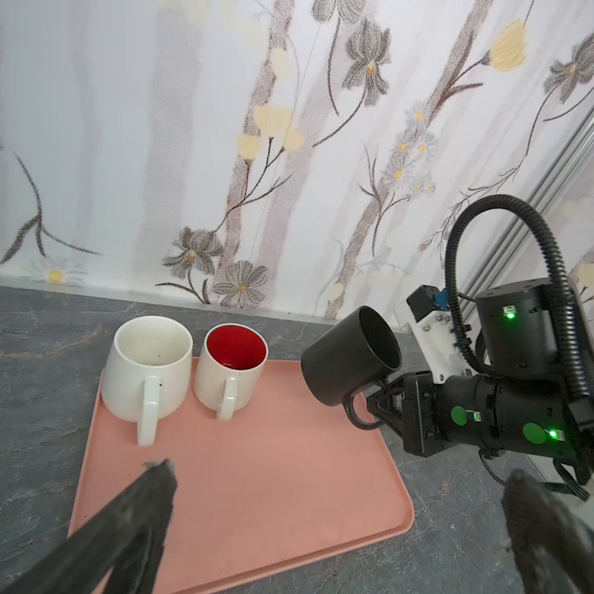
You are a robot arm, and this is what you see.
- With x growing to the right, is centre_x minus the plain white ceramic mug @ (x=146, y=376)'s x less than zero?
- no
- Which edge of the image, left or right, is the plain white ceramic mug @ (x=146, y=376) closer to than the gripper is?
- left
